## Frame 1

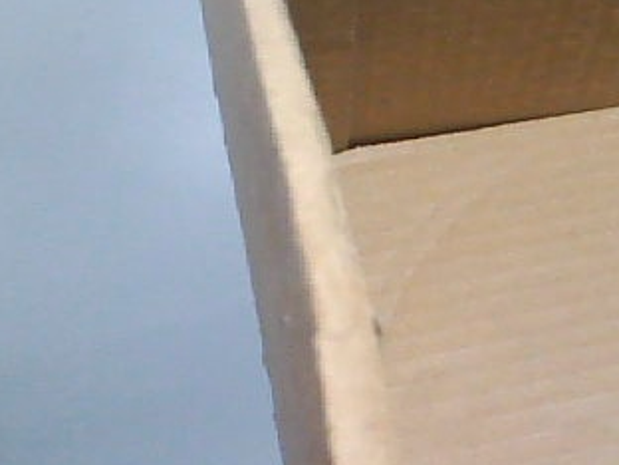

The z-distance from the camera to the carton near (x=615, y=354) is 0.311 m.
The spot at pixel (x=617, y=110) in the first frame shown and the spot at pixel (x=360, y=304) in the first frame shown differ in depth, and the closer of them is the spot at pixel (x=360, y=304) in the first frame shown.
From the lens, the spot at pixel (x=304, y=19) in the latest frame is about 0.289 m away.
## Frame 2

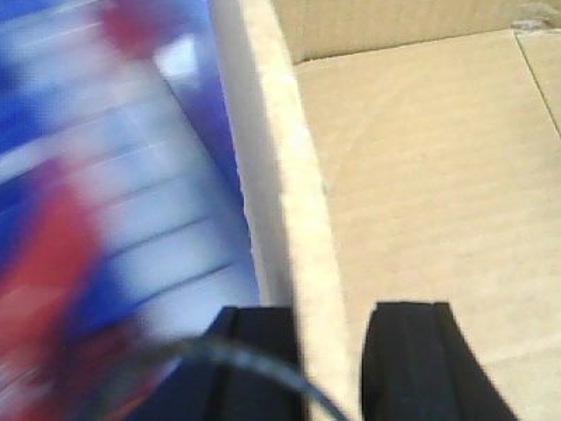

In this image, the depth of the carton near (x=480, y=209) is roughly 0.313 m.
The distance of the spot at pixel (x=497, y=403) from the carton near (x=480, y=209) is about 0.241 m.
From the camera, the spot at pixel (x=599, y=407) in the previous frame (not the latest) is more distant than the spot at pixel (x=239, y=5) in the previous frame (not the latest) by 0.177 m.
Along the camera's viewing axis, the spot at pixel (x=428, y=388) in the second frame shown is 0.084 m out.
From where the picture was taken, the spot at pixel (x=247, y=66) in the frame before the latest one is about 0.125 m away.
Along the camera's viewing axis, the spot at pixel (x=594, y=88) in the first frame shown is 0.347 m out.
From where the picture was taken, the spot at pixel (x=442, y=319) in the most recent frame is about 0.098 m away.
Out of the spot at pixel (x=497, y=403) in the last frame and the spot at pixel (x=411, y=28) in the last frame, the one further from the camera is the spot at pixel (x=411, y=28) in the last frame.
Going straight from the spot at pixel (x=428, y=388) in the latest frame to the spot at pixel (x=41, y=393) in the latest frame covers 0.271 m.
